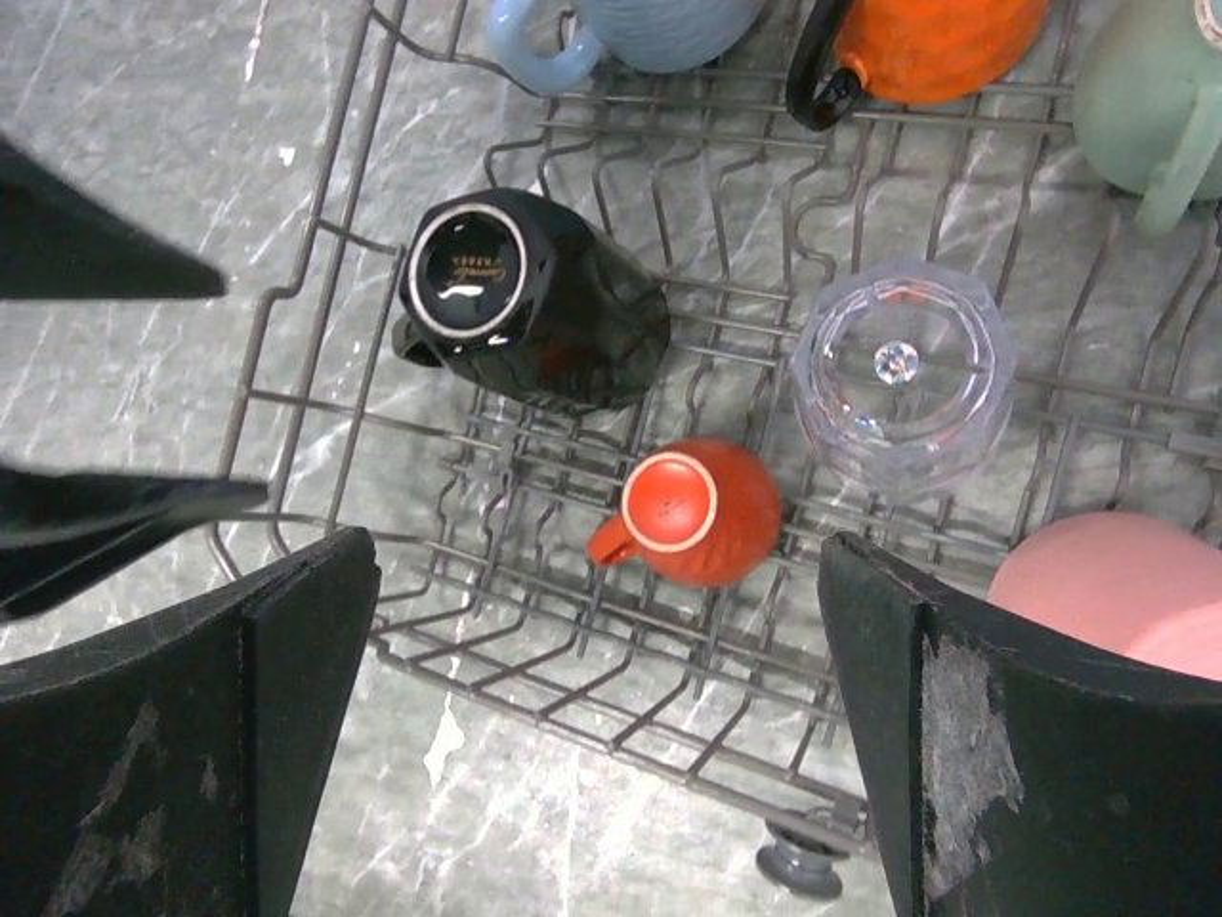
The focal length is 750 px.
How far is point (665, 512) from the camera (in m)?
0.285
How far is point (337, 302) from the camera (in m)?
0.435
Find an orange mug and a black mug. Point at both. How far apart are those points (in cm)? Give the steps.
Orange mug: pixel (697, 516), depth ≈ 28.0 cm
Black mug: pixel (524, 300), depth ≈ 25.1 cm
Difference in the image plane ≈ 9.6 cm
Depth difference = 28.0 - 25.1 = 2.9 cm
Distance = √(difference in the image plane² + depth difference²) = √(9.6² + 2.9²) = 10.0 cm
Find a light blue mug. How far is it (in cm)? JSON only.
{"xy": [659, 37], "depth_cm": 32.7}
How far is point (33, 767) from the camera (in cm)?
5.9
